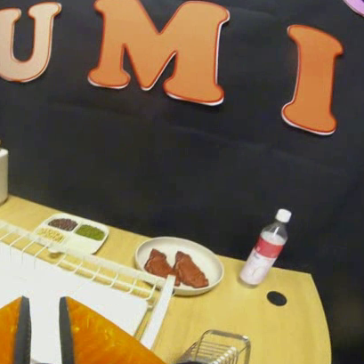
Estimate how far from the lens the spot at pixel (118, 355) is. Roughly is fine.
84 millimetres

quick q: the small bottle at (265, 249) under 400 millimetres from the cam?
No

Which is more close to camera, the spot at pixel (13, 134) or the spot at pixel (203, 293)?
The spot at pixel (203, 293)

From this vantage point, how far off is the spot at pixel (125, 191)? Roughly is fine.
783 millimetres

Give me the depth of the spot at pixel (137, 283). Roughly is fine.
513 millimetres

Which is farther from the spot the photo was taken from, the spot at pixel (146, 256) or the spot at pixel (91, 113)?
The spot at pixel (91, 113)

